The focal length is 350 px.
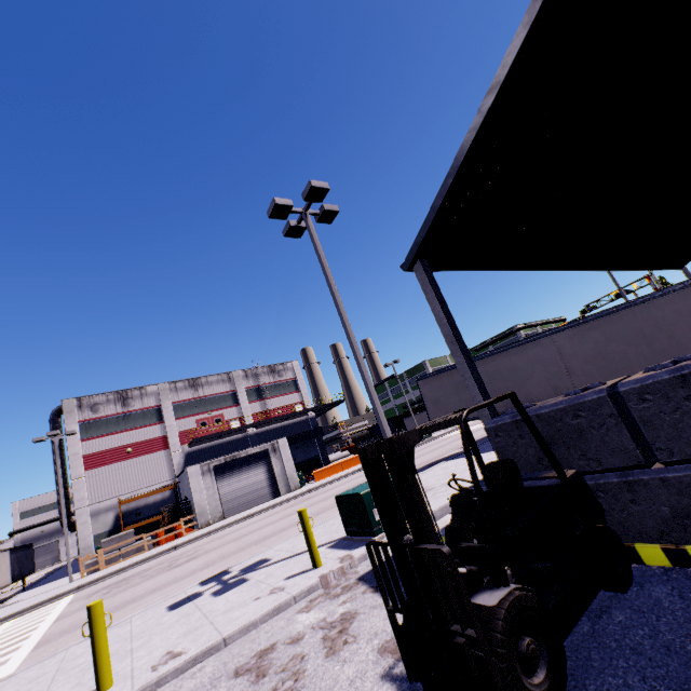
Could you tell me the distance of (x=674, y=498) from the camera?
150 inches

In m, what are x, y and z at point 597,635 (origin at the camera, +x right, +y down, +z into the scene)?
(2.25, 2.59, 3.09)

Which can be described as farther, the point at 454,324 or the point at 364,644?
the point at 454,324

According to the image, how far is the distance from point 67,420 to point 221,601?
111 feet

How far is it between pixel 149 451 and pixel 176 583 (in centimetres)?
2615

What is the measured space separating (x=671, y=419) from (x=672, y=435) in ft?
0.59

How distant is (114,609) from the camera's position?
11.6m

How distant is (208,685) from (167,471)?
34790mm

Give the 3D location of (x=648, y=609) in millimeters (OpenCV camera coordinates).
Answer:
(2780, 2424, 3172)

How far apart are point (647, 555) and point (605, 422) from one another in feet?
4.73

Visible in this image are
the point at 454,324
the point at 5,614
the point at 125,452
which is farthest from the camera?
the point at 125,452

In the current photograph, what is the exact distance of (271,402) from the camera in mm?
42750

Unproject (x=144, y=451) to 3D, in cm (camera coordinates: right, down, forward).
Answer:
(-1991, 1051, 3416)

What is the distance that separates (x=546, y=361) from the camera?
44.4 feet

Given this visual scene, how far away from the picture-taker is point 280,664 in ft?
14.6

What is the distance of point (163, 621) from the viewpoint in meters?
7.48

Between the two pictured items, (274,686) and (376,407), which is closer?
(274,686)

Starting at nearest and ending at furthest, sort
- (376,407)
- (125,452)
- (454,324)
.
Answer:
(454,324) → (376,407) → (125,452)

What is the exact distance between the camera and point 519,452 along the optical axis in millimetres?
5195

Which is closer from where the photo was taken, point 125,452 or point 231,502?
point 231,502

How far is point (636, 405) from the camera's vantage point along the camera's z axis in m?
3.97

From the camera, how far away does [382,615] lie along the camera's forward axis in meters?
4.74

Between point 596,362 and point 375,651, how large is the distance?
12.1 metres
